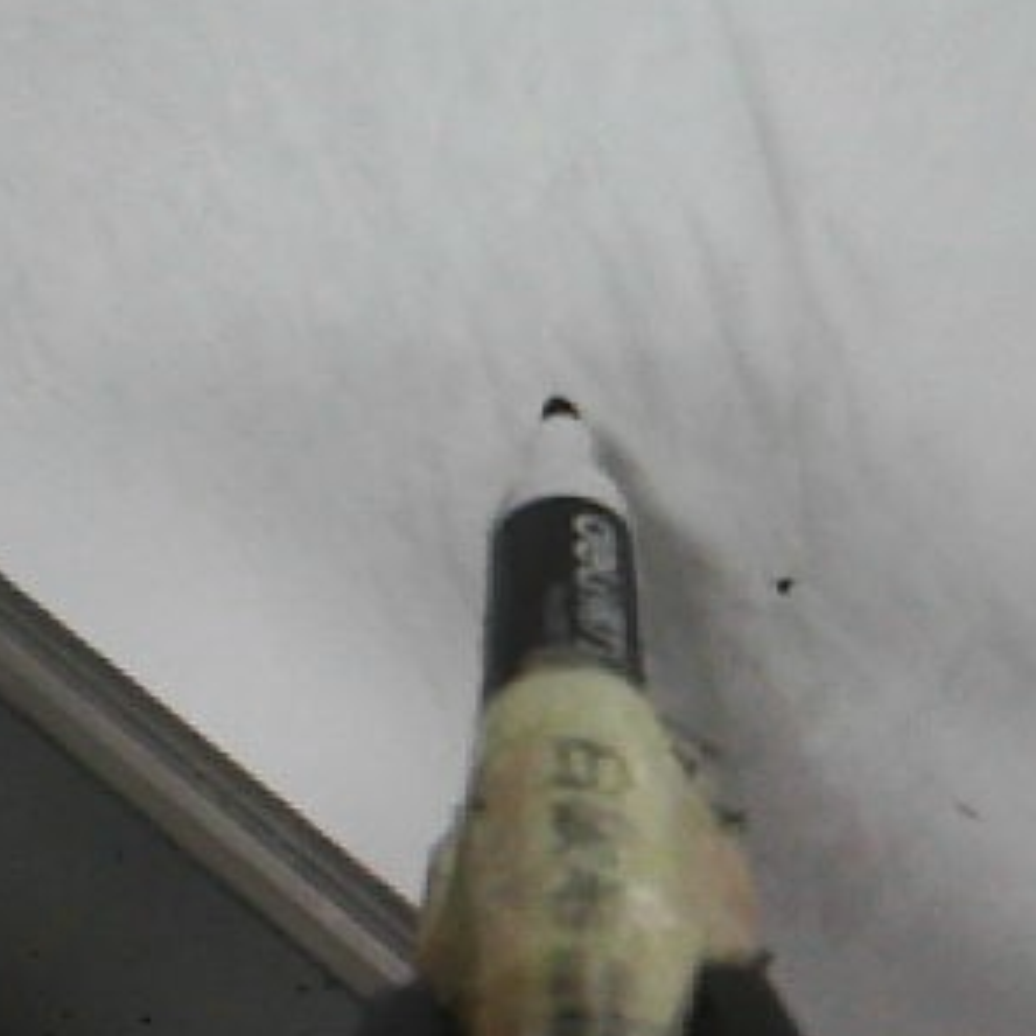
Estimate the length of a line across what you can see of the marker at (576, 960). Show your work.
Real size ≈ 2.0 cm
Edges: (421, 960), (705, 960)
Size in pixels = 705 − 421 = 284 px
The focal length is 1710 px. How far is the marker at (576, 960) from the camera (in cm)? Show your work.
Distance from the camera = focal length × real size / size in pixels = 1710 × 2.0 / 284 = 12.0 cm
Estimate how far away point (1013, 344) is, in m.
0.171
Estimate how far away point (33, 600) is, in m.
0.277
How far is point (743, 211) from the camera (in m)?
0.183
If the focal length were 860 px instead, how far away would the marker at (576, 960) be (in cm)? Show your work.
Distance from the camera = focal length × real size / size in pixels = 860 × 2.0 / 284 = 6.1 cm
